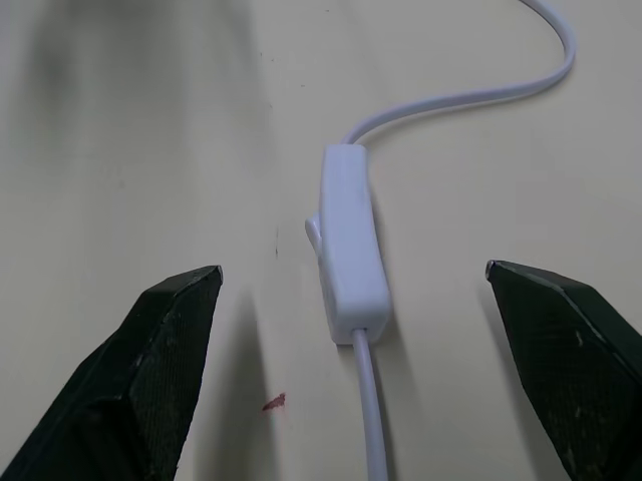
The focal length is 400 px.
1. Find the distance between the switch at (x=352, y=246) and the camera. In cm, please. A rough figure will do. Digits only.
11
2. Find the distance between pixel (x=357, y=385) and the camera. In cm, please. A rough figure will do. Digits only.
11
3. Find the distance between pixel (x=396, y=335) and the camera. In cm, please. A rough figure will do. Digits only.
12
4. Find the distance between pixel (x=326, y=239) and the camera. In cm, please. A rough figure will do. Digits only.
11
5. Find the distance between pixel (x=186, y=15) and the camera. In cm, please. A rough figure will do. Digits only.
20
6. Find the distance between pixel (x=367, y=297) and the camera. In cm, please. A rough figure will do. Digits only.
10
7. Which is farther from the spot the photo was taken from, pixel (x=209, y=196) or pixel (x=386, y=343)?
pixel (x=209, y=196)
